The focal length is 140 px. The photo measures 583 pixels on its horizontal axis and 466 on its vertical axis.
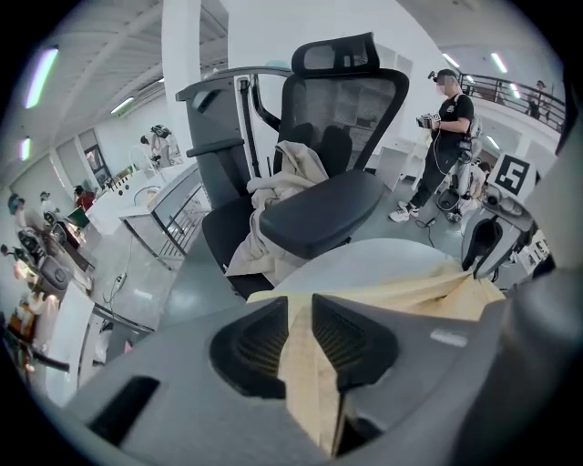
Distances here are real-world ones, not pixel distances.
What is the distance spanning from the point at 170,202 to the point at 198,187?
412mm

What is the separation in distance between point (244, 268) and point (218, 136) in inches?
26.89

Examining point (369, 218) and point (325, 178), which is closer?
point (325, 178)

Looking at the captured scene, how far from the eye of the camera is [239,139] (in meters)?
0.531

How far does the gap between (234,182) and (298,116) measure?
0.430 metres

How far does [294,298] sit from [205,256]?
109.8cm

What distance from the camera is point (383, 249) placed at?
202 millimetres

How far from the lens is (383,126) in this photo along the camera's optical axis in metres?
0.325

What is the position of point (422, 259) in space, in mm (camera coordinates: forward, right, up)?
(182, 214, -53)

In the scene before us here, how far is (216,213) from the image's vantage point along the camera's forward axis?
1.925 ft

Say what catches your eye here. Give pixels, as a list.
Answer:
- cloth (304,363)

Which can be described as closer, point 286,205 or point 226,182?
point 286,205

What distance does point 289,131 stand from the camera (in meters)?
0.554

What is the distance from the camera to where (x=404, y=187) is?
193.4cm

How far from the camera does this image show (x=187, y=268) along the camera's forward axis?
0.890m

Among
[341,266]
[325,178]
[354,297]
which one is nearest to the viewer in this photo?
[354,297]

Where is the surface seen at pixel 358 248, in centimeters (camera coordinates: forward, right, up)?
(20.5, 9.9, -3.1)

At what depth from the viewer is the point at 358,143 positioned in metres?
0.388
